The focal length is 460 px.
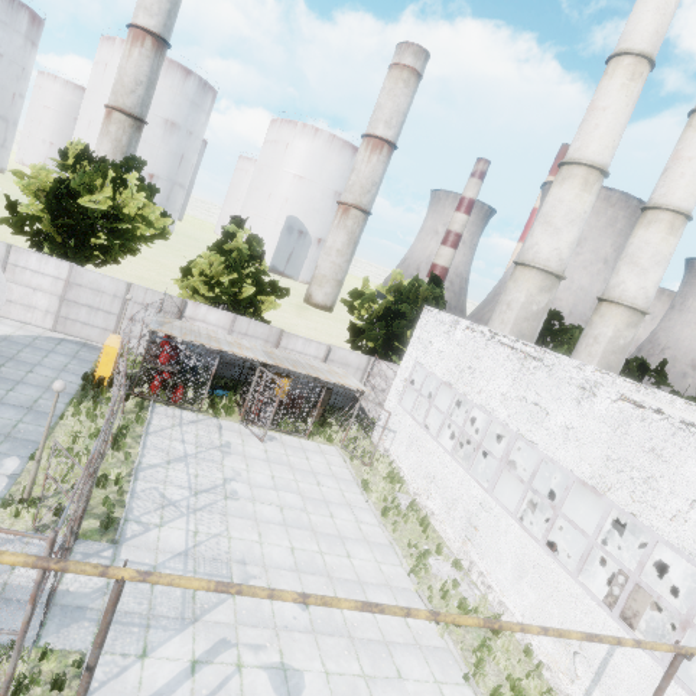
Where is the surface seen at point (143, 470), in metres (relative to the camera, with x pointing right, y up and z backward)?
(-6.80, -3.99, -15.02)

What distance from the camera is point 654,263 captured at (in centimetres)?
2955

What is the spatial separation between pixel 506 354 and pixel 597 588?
786cm

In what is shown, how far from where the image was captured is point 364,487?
19.6 meters

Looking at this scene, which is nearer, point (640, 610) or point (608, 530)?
point (640, 610)

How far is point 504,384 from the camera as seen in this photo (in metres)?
18.2

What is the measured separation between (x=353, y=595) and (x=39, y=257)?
824 inches

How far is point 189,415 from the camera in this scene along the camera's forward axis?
793 inches

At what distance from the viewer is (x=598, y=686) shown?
1257 centimetres

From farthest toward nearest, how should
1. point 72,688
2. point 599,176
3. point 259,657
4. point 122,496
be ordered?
point 599,176
point 122,496
point 259,657
point 72,688

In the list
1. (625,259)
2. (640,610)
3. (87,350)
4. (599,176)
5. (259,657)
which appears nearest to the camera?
(259,657)

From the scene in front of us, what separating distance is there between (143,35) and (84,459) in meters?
64.5

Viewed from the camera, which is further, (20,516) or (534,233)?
(534,233)

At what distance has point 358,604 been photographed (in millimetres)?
6383

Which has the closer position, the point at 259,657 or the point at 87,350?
the point at 259,657

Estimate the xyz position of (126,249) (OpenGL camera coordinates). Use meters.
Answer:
(-13.93, 6.22, -27.46)

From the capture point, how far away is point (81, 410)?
1643 centimetres

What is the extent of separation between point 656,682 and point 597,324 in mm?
23239

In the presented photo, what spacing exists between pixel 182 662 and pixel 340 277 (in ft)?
218

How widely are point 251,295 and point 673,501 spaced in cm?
2056

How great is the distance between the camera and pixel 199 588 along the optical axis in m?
5.55

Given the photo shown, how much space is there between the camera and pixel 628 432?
1348cm

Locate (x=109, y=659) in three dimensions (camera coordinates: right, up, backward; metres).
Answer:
(-4.65, -5.98, -8.97)
